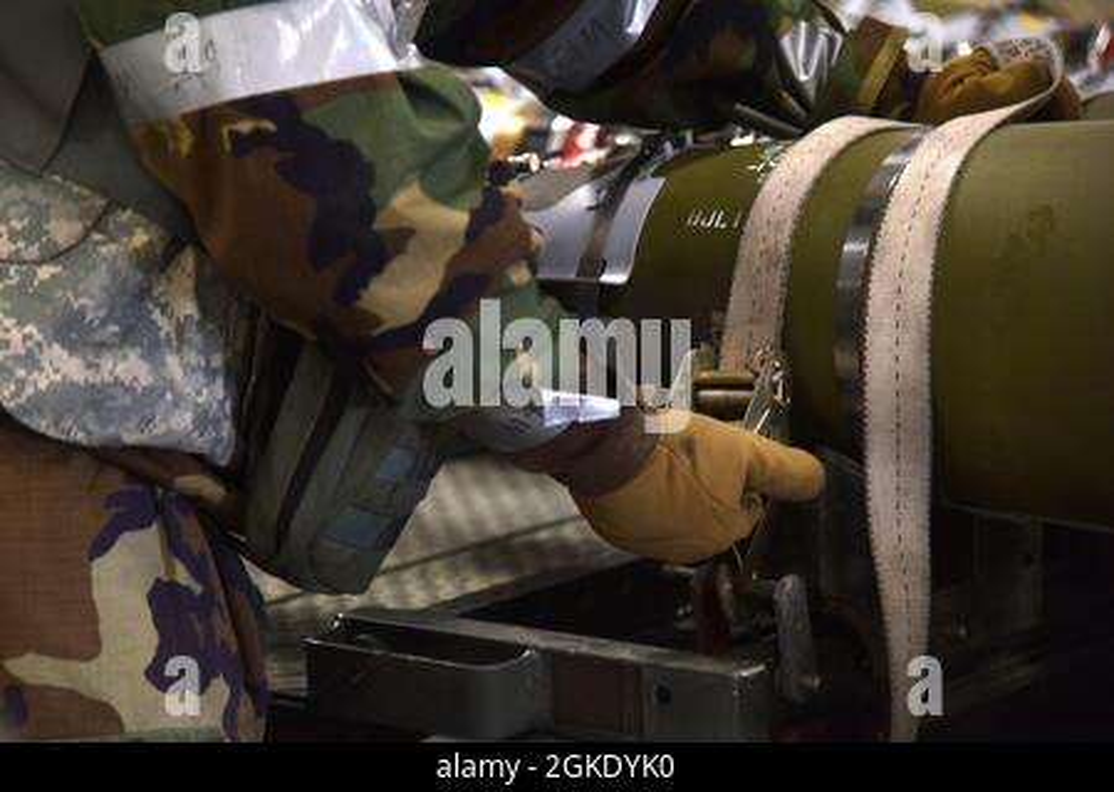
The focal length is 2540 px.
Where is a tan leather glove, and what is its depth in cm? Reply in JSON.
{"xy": [699, 491], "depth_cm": 193.7}
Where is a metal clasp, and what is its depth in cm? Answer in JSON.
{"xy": [768, 397], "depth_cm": 208.9}
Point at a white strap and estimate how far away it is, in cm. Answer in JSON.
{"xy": [914, 377], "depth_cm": 200.6}
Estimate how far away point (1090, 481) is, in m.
1.971
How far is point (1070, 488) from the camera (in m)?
1.986
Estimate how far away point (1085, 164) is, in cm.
197.9
